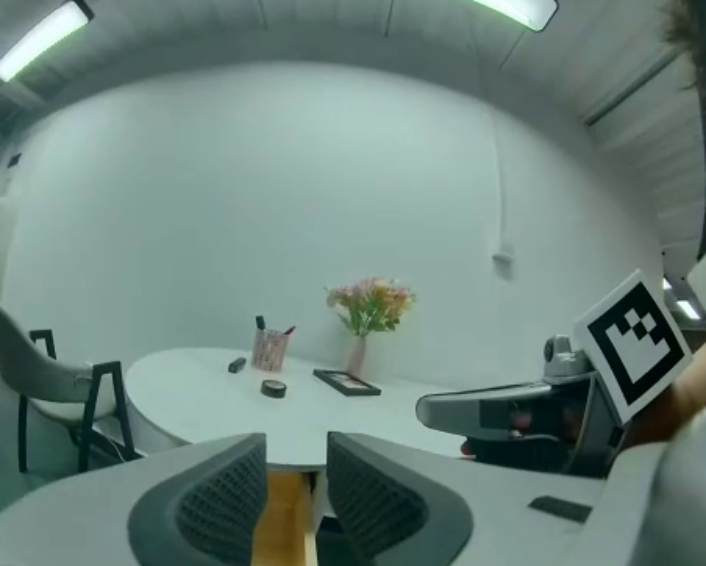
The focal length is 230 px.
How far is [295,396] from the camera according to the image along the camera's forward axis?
433 millimetres

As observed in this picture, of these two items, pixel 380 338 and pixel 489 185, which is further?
pixel 489 185

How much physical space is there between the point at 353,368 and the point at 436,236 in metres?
0.624

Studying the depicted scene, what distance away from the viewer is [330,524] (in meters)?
0.729

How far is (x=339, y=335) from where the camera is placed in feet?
2.856

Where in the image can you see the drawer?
(286, 549)

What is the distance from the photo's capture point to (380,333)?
0.889 metres

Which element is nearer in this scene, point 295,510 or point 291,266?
point 295,510

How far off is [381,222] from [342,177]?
0.815 ft

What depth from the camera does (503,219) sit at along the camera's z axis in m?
1.053

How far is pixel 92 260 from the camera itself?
2.529 feet

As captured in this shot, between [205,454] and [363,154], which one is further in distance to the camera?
[363,154]

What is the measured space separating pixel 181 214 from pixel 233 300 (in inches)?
18.70

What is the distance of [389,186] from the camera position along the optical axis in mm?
986

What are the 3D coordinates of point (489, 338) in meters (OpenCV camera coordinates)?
(0.586, 0.217, 0.960)

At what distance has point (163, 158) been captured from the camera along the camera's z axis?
89.4cm

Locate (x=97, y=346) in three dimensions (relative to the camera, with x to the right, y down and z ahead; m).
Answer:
(-1.238, 0.276, 0.712)

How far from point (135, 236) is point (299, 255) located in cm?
81.0
